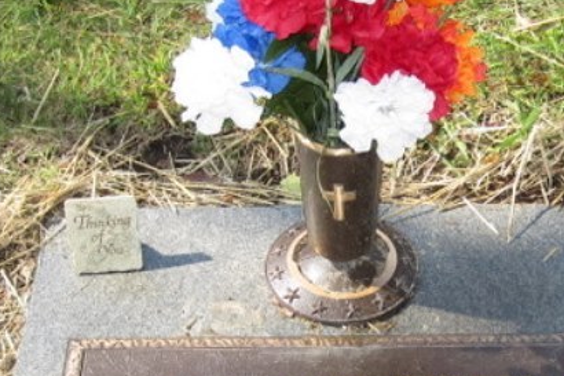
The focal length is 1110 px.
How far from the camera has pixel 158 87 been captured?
10.2 feet

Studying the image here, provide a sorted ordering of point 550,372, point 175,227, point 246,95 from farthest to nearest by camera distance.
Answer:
point 175,227, point 550,372, point 246,95

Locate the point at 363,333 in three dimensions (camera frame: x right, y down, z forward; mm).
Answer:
(180, 321, 2429)

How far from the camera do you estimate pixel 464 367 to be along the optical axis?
91.7 inches

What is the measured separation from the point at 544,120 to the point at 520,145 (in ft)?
0.39

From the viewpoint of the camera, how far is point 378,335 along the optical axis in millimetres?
2411

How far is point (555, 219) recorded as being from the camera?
268 cm

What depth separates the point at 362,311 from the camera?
8.11 feet

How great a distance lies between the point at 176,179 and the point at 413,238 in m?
0.64

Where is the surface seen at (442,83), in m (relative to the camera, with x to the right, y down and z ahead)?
(0.29, -0.19, 1.98)

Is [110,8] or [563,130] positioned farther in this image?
[110,8]

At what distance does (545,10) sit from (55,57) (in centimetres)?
143

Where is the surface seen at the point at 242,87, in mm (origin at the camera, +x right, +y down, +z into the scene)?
(-65, -172, 1928)

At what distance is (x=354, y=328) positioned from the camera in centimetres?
246

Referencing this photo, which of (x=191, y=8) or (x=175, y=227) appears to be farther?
(x=191, y=8)

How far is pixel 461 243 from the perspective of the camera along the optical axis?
2.65 metres

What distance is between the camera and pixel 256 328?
2.49m

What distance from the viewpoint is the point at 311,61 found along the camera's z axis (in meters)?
2.07

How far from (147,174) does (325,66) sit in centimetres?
97

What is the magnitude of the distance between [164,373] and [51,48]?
126 cm

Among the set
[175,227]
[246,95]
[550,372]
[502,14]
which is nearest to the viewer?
[246,95]

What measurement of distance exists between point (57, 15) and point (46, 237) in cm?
89
